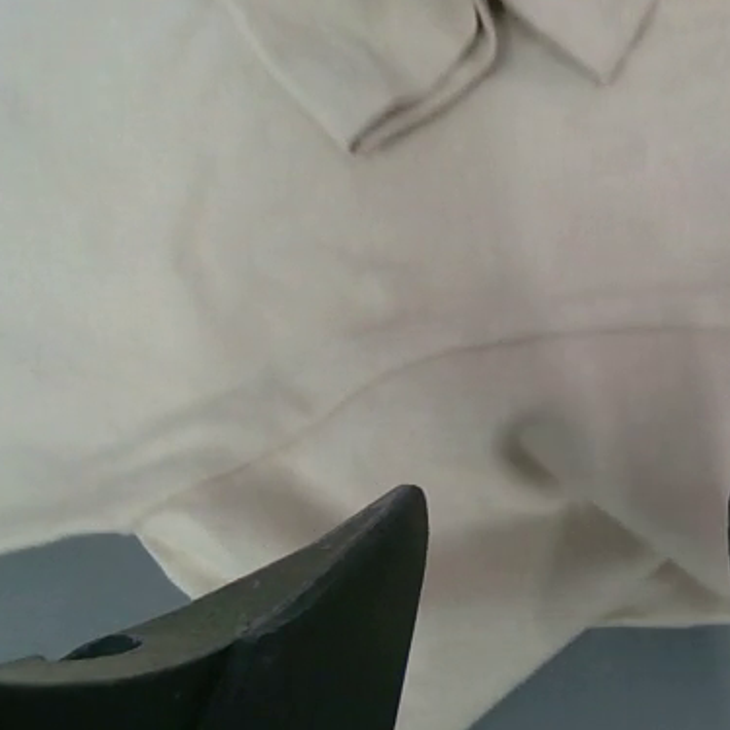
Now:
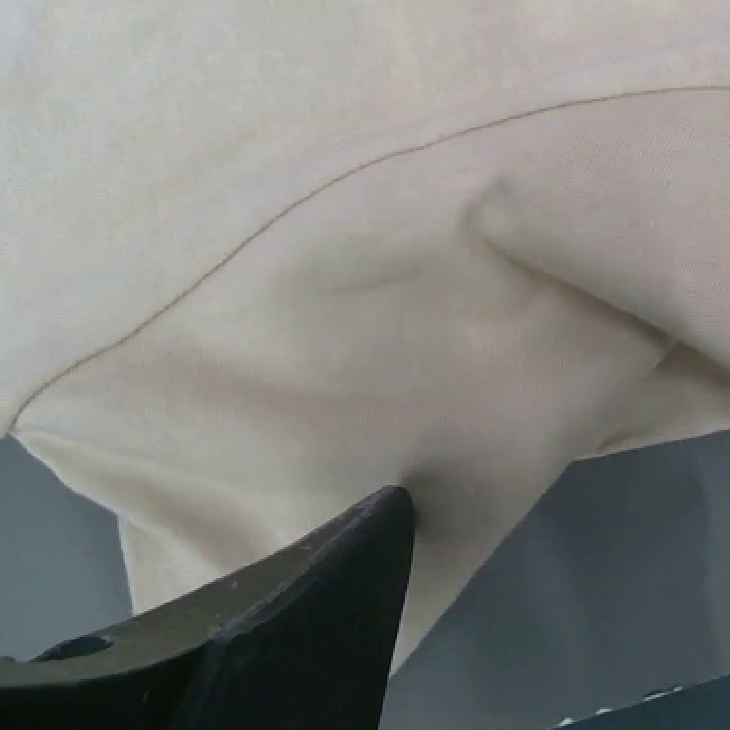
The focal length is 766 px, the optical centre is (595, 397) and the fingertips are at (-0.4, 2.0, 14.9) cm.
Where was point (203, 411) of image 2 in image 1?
[279, 549]
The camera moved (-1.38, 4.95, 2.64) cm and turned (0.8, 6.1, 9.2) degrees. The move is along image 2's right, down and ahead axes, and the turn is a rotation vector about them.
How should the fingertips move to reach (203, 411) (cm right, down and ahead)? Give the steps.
In image 1: (279, 549)
Lens distortion: small
Corrected for the turn = (279, 549) rotated by (-0.8, -6.1, -9.2) degrees = (209, 626)
Shift in y = 626 - 411 = 215 px
Pixels from centre = 626 - 397 = 229 px
Depth = (focal length * move down - pixels from centre * move ahead) / shift = (766 * 4.95 - 229 * 2.64) / 215 = (3791.7 - 604.56) / 215 = 3187.14 / 215 = 14.8 cm
Right of the camera = (x - centre x) * depth / focal length = (203 - 595) * 14.8 / 766 = -7.6 cm
Down from the camera = (y - centre y) * depth / focal length = (411 - 397) * 14.8 / 766 = 0.3 cm
Offset = (right, down, depth) - fingertips = (-7.6, 0.3, 14.8) - (-0.4, 2.0, 14.9) = (-7.2, -1.7, -0.1) cm
Between the fingers? no
